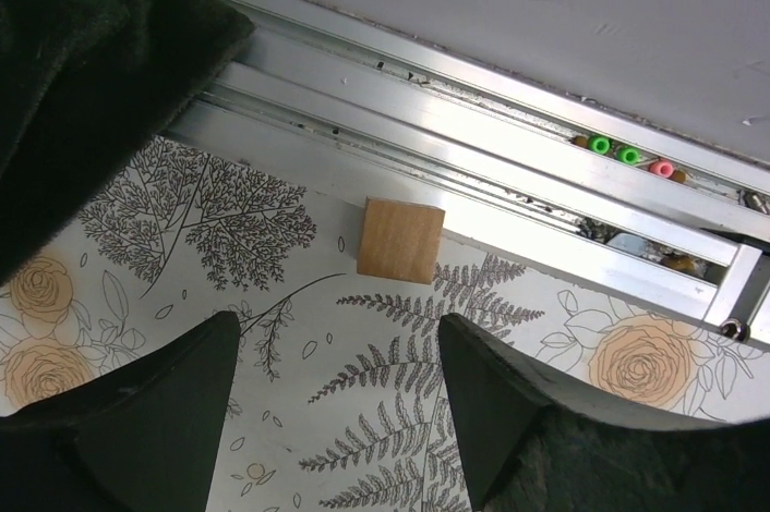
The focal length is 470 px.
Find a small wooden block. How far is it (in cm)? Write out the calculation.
Position in the image: (401, 233)
Endpoints: (362, 235), (438, 247)
Span in pixels = √((438 - 362)² + (247 - 235)²) = 77 px
Real span ≈ 2.5 cm
Distance = focal length · real span / span in pixels = 470 · 2.5 / 77 = 15.3 cm
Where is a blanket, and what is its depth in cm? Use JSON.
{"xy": [28, 87], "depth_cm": 15.8}
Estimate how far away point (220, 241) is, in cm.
18.1
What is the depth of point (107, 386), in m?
0.088
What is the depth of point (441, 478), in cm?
19.4
